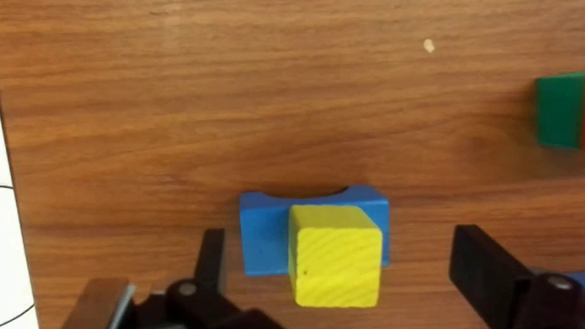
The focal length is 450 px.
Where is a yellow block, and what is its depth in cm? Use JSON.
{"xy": [335, 240], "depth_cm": 15.5}
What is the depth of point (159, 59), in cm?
19.4
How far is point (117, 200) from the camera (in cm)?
20.9
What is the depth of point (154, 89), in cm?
19.7
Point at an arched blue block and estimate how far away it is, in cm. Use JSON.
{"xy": [264, 210], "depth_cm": 18.5}
